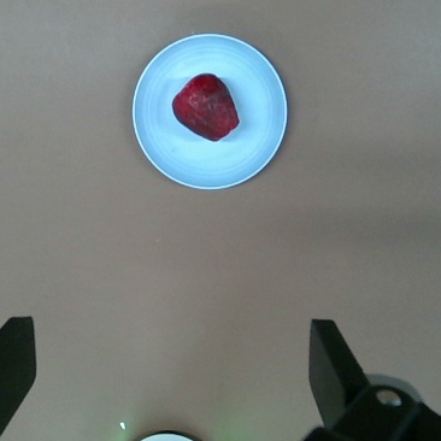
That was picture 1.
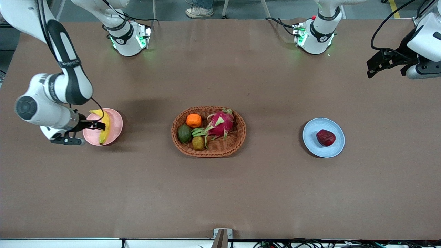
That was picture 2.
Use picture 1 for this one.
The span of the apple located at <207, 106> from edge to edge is 0.078 metres.
